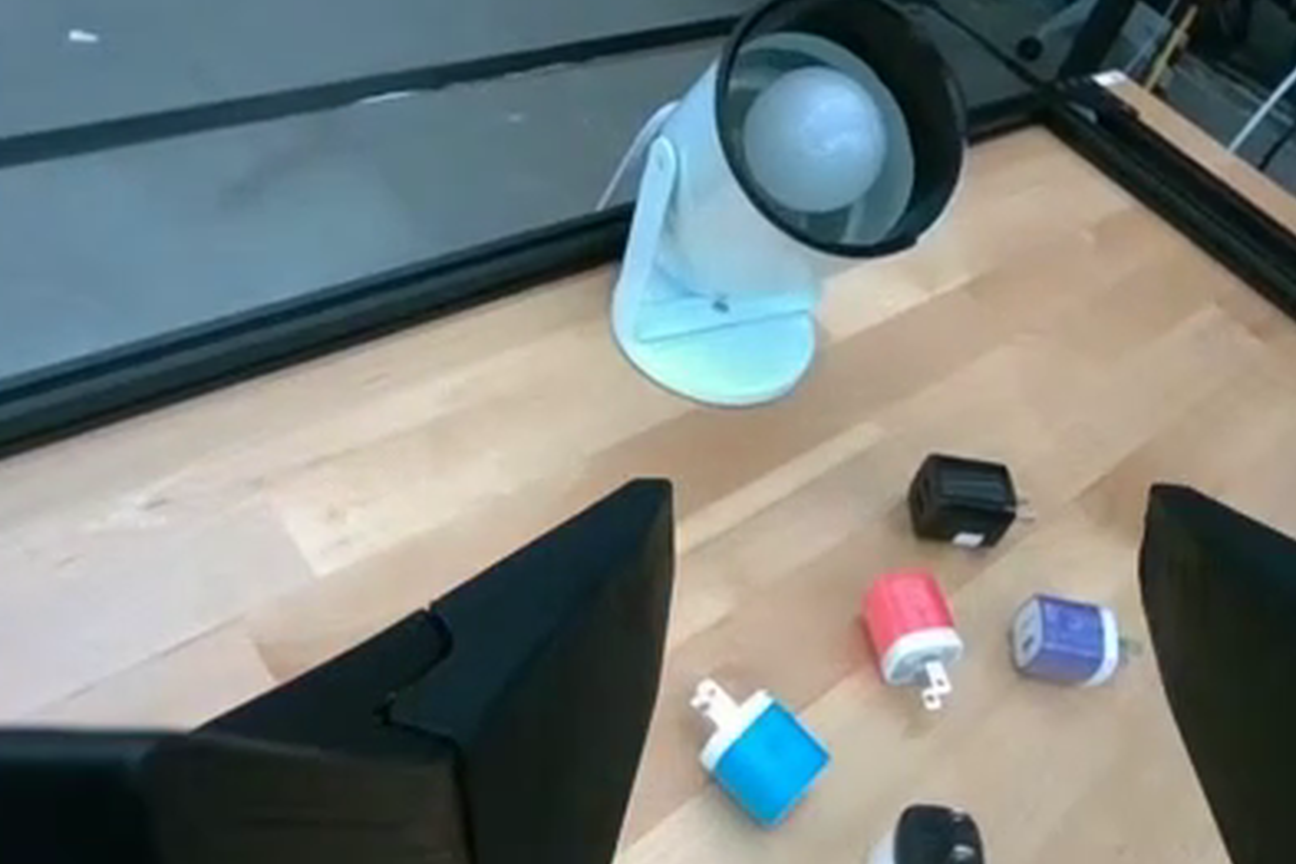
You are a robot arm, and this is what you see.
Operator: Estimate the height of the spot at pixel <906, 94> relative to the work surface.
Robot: 160 mm
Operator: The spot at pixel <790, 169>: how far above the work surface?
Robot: 131 mm
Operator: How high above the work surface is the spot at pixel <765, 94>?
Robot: 149 mm
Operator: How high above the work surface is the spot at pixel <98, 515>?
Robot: 0 mm
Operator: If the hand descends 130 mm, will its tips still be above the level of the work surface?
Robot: Yes
